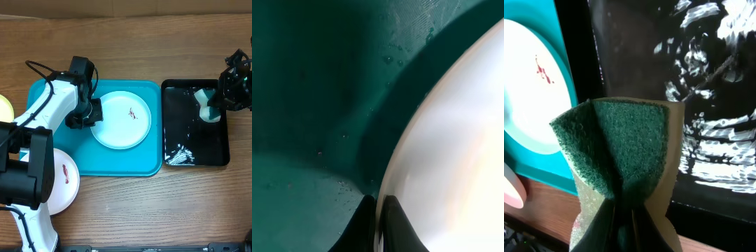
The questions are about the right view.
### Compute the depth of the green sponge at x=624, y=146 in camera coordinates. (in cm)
Around 9.5 centimeters

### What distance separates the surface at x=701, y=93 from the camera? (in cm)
Around 20.4 centimeters

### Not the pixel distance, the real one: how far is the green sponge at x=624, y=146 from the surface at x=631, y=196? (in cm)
Around 2.0 centimeters

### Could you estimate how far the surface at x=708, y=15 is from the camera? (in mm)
Around 176 millimeters

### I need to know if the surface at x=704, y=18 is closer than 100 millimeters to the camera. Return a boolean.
False

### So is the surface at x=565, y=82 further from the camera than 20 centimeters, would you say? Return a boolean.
True

